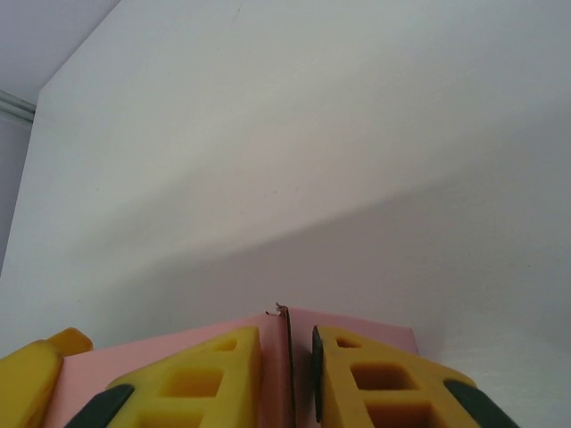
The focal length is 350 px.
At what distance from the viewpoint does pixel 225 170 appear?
0.886ft

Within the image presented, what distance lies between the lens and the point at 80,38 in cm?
57.8

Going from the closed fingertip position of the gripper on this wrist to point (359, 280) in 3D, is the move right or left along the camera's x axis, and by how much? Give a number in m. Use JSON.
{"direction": "right", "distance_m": 0.037}

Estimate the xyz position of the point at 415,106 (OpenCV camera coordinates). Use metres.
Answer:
(0.070, -0.059, 0.190)

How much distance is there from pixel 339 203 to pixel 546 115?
0.343ft

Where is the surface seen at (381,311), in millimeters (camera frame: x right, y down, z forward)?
(46, 48, 171)

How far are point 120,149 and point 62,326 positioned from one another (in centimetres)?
19.7

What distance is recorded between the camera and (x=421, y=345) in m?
0.16

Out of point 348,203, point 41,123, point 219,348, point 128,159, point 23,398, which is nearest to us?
point 219,348

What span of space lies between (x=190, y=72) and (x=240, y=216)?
0.18 m

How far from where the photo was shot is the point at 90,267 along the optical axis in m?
0.36

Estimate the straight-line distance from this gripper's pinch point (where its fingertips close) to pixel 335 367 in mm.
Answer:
26

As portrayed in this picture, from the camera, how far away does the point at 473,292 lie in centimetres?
15.0

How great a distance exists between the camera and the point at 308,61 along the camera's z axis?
248 millimetres

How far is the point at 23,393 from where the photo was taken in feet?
0.44

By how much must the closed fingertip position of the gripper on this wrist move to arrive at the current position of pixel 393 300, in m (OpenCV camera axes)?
(0.051, 0.007, 0.075)

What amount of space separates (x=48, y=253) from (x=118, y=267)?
0.17m

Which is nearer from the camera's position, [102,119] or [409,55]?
[409,55]

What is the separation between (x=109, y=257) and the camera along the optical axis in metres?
0.34

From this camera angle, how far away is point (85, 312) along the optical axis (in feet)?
1.11

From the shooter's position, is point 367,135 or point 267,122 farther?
point 267,122

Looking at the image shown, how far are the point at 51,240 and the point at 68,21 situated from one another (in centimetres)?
36.1

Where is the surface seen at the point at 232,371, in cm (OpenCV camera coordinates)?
(-1.1, 3.1, 6.9)

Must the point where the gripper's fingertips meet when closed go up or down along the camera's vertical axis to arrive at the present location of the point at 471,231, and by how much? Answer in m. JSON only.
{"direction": "up", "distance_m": 0.028}

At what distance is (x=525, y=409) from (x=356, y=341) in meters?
0.10

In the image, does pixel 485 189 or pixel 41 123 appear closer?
pixel 485 189

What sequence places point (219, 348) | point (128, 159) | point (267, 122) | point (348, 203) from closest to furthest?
point (219, 348) < point (348, 203) < point (267, 122) < point (128, 159)
